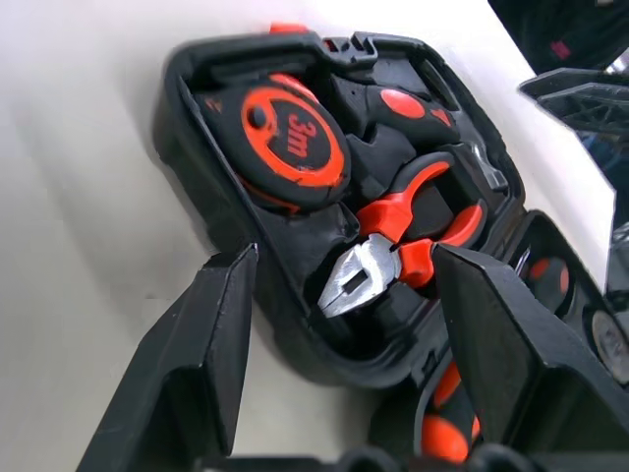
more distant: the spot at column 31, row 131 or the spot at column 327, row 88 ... spot at column 327, row 88
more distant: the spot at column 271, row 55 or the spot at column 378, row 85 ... spot at column 378, row 85
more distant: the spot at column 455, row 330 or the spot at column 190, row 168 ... spot at column 190, row 168
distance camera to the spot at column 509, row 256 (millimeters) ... 232
